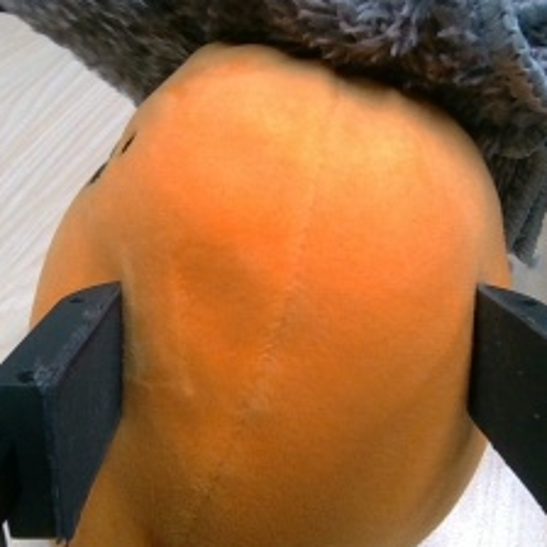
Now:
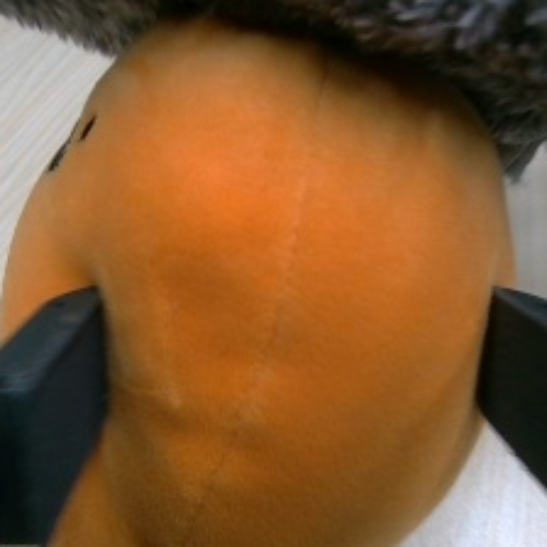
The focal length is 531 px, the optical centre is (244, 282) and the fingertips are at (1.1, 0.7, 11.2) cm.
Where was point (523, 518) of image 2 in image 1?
[515, 540]
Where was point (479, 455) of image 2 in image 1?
[478, 477]
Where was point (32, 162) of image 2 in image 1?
[48, 173]
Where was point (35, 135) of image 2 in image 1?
[51, 147]
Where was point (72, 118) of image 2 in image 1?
[87, 133]
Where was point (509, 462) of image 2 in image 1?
[502, 485]
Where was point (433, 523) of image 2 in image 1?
[430, 542]
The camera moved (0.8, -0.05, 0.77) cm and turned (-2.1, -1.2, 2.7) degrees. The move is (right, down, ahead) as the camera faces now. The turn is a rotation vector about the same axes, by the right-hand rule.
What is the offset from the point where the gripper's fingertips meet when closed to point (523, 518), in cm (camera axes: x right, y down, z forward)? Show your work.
Same point in image 1: (515, 540)
Lens distortion: small
Corrected for the turn = (515, 540) rotated by (2.1, 1.2, -2.7) degrees = (536, 506)
Disparity in x = 536 - 523 = 13 px
Pixels from centre = 536 - 244 = 292 px
Depth = (focal length * move right - pixels from centre * move ahead) / disparity = (531 * 0.8 - 292 * 0.77) / 13 = (424.8 - 224.84) / 13 = 199.96 / 13 = 15.4 cm
Right of the camera ~ 8.2 cm
Down from the camera ~ 7.0 cm
From the fingertips = (right, down, depth) - fingertips = (8.2, 7.0, 15.4) - (1.1, 0.7, 11.2) = (7.1, 6.3, 4.2) cm
Is that point where the fingertips would close? no
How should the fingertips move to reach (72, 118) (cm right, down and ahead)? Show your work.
Same point in image 1: (87, 133)
Lens distortion: small, but the point shifts too little to triangulate reliably
Estimated depth ~ 31.5 cm
Right of the camera = (x - centre x) * depth / focal length = (72 - 244) * 31.5 / 531 = -10.2 cm
Down from the camera = (y - centre y) * depth / focal length = (118 - 282) * 31.5 / 531 = -9.7 cm
From the fingertips = (right, down, depth) - fingertips = (-10.2, -9.7, 31.5) - (1.1, 0.7, 11.2) = (-11.3, -10.4, 20.3) cm
Is that point where the fingertips would close? no
